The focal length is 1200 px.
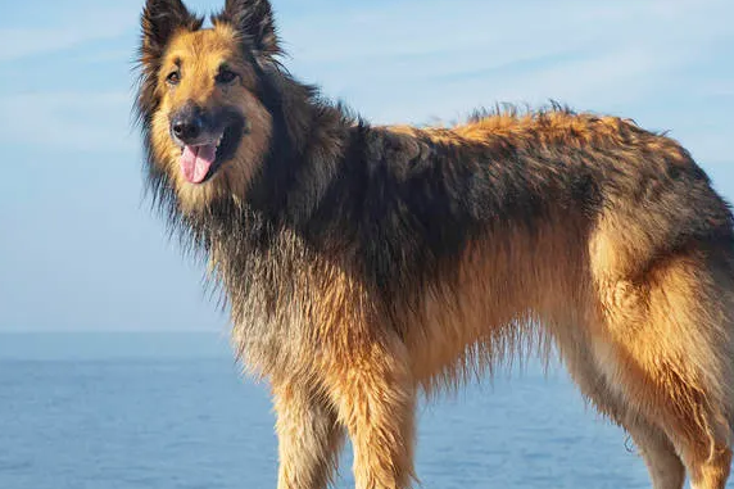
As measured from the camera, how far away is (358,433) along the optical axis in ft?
13.8

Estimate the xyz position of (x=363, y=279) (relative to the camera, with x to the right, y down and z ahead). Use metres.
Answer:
(-0.01, 0.12, 4.33)

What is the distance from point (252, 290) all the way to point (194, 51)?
89 cm

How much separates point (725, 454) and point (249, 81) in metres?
2.35

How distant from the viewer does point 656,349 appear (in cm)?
463

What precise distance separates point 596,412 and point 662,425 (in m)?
0.38

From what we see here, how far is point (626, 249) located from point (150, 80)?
6.28ft

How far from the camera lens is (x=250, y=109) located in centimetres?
429

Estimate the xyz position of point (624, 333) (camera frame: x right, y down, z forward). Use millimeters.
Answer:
(1000, 344, 4645)

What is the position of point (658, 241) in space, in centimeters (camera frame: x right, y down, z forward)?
(113, -1, 463)

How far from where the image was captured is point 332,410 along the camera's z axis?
451cm

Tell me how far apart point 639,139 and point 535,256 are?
0.68 m

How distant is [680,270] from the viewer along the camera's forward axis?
4661 mm

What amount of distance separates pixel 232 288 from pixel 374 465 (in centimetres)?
89

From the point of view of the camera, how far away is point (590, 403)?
5.06m

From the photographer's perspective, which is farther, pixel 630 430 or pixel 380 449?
pixel 630 430

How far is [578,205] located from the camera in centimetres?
466

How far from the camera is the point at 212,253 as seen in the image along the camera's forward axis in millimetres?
4599

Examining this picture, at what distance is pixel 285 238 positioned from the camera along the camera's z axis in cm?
438
